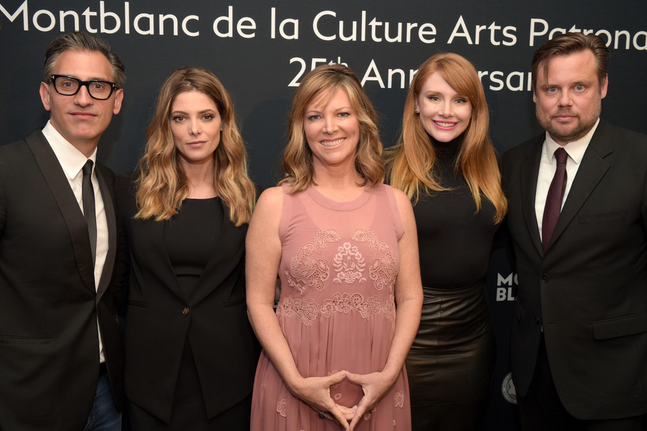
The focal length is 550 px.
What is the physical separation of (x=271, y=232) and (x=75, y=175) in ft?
2.56

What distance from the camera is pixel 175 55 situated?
2.87 metres

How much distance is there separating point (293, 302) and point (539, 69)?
5.13ft

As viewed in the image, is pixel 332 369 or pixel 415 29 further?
pixel 415 29

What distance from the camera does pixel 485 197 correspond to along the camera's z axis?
98.6 inches

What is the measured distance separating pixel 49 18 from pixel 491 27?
2351 millimetres

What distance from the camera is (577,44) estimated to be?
2387 millimetres

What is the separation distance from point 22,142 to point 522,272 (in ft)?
7.06

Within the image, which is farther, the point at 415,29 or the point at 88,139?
the point at 415,29

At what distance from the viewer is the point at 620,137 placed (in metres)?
2.40

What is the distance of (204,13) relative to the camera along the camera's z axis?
2855 mm

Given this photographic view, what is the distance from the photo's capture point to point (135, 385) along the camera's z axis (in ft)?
7.51

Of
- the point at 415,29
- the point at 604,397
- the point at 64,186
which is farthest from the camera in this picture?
the point at 415,29

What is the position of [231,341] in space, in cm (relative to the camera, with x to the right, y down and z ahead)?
(-39, 53, 230)

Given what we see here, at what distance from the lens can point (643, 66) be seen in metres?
3.21

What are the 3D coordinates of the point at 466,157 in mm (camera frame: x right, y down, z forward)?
(654, -267, 2493)

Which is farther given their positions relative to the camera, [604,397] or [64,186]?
[604,397]

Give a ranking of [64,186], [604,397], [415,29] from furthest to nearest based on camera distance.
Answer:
[415,29]
[604,397]
[64,186]

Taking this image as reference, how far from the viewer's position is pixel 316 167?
225 cm

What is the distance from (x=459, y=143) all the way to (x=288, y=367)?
1285 millimetres

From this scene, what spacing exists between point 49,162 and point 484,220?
1812 millimetres

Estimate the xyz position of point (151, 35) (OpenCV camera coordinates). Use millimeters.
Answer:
(-897, -940, 2840)

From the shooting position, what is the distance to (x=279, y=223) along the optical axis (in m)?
2.10
